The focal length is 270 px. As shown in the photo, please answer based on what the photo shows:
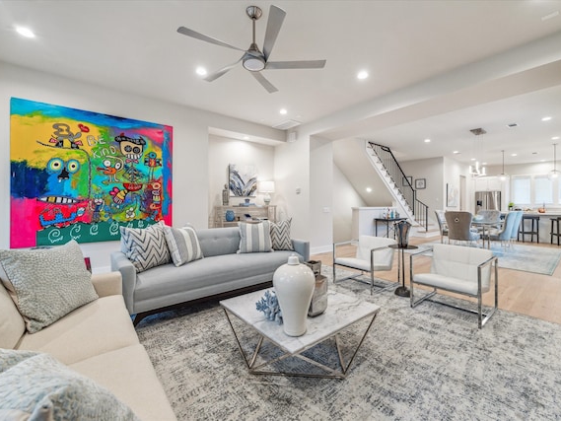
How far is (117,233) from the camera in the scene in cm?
432

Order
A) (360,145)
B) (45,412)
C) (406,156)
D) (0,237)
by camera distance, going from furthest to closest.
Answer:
(406,156) > (360,145) > (0,237) > (45,412)

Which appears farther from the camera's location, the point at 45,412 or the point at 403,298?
the point at 403,298

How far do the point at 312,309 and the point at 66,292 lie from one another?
154cm

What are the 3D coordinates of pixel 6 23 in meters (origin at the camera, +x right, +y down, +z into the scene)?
(-2.73, -1.87, 2.74)

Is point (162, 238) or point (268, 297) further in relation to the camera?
point (162, 238)

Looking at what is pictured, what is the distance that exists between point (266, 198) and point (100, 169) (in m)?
3.28

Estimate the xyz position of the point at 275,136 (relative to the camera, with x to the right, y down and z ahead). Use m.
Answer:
(-0.10, -1.74, 6.26)

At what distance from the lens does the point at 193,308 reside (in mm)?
2914

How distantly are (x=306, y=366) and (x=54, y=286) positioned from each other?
166cm

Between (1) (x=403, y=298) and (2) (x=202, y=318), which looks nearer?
(2) (x=202, y=318)

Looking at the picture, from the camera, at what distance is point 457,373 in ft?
5.72

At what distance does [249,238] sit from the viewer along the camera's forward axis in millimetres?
3533

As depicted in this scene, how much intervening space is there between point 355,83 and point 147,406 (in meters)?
4.30

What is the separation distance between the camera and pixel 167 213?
4.75m

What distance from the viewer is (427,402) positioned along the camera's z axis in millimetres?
1499

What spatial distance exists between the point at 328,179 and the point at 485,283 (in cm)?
406

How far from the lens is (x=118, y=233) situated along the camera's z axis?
434cm

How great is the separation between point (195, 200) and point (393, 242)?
3.53m

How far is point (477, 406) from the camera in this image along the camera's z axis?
146 centimetres

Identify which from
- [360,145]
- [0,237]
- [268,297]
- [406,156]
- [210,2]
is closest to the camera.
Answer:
[268,297]

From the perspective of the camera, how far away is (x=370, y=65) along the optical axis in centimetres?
347

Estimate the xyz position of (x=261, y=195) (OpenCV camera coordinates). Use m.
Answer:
(-0.45, -0.37, 6.59)
